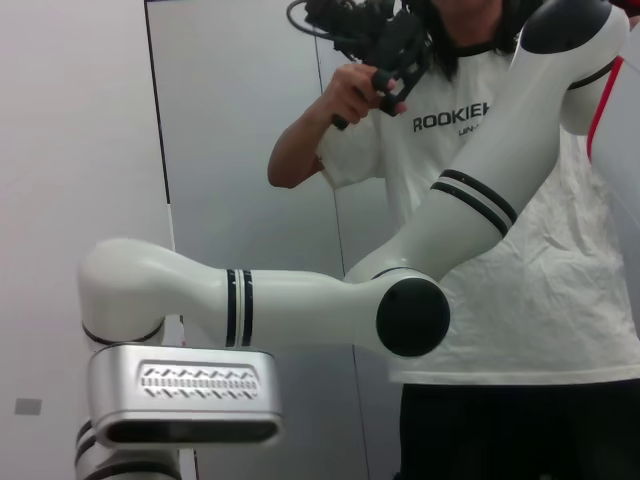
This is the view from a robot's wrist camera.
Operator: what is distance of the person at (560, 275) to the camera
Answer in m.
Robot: 0.856
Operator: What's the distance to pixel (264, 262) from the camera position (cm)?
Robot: 142.5
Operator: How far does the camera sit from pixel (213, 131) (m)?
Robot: 1.423
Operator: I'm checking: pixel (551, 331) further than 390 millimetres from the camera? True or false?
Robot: True.
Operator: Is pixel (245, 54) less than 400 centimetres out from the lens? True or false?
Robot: True.
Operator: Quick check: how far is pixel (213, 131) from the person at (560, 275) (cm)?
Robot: 86.5
